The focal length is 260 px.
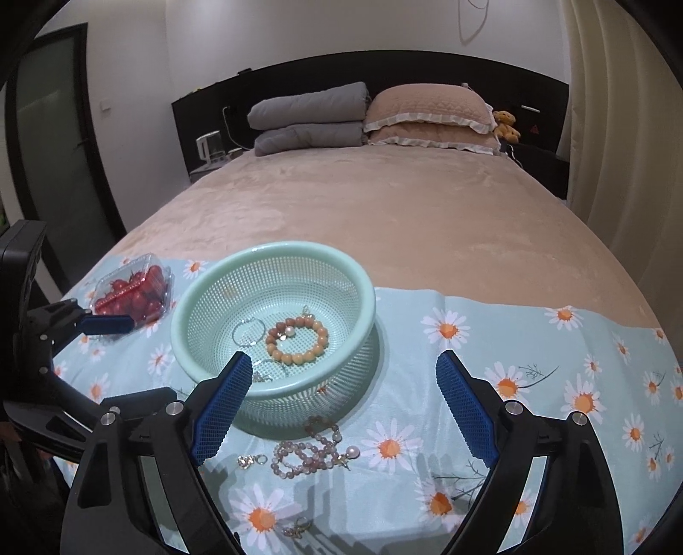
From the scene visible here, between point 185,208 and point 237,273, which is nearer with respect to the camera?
point 237,273

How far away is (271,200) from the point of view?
65.2 centimetres

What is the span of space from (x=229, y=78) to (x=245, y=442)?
7.122ft

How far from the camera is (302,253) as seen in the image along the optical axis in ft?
1.058

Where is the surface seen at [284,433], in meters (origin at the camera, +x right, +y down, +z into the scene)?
(-0.054, 0.143, 0.219)

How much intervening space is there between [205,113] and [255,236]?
189.7 cm

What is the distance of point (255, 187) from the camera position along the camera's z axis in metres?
0.771

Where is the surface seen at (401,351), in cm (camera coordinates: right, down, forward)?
(6.6, 7.3, 27.1)

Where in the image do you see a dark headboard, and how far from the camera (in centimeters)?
(298, 81), 133.6 centimeters

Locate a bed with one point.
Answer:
(384,205)

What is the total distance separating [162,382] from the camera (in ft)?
0.835

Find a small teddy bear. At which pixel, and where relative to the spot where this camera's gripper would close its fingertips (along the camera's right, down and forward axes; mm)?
[505, 126], offset (984, -977, 998)

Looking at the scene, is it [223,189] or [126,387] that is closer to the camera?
[126,387]

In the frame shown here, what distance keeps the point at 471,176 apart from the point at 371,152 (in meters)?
0.479

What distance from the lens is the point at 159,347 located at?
298 mm

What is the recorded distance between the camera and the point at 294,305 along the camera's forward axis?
347 mm

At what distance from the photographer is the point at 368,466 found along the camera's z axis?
18.9 cm

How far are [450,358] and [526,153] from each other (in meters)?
1.570

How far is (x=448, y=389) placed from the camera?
0.328ft
